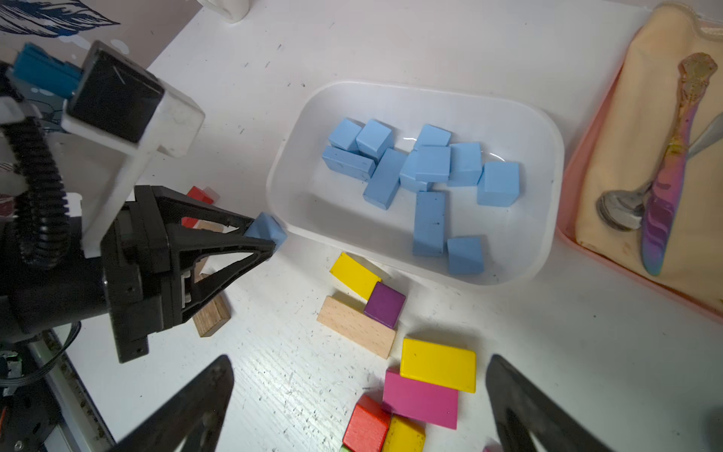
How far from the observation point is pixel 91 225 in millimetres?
125

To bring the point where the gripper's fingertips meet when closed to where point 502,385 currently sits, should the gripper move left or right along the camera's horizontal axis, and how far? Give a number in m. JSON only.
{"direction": "right", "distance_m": 0.047}

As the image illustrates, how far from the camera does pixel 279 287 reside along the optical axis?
28.3 cm

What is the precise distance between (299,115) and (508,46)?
27.4 cm

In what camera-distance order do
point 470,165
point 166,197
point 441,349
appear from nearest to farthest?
point 166,197
point 441,349
point 470,165

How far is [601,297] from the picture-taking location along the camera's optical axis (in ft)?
0.717

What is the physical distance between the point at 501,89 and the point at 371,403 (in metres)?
0.342

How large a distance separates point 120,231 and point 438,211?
242mm

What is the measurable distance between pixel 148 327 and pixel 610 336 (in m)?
0.336

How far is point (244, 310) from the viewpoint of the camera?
0.284 m

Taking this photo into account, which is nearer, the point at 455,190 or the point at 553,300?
the point at 553,300

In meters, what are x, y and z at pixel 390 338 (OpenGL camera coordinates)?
(0.028, -0.096, -0.230)

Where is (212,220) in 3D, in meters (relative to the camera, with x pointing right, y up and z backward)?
(-0.119, 0.003, -0.205)

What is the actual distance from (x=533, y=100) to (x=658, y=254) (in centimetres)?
18.1

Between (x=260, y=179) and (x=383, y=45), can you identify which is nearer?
(x=260, y=179)

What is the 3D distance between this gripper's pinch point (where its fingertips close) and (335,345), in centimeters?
17.0

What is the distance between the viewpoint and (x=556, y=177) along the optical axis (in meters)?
0.193

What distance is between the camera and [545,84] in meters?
0.290

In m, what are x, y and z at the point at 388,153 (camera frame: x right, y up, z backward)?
(0.033, 0.074, -0.286)

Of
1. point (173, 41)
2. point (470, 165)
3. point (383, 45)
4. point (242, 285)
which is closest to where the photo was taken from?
point (470, 165)

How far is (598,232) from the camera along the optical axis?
8.48 inches

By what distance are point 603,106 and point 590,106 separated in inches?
0.40

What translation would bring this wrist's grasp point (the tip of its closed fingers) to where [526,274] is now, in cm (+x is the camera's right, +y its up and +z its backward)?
(11.7, 1.8, -8.3)

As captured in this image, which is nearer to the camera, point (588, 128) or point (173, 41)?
point (588, 128)

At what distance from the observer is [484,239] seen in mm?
251

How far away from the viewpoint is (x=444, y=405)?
20.5cm

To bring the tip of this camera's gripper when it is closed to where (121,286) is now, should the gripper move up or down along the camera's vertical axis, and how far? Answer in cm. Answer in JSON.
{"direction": "up", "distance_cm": 2.1}
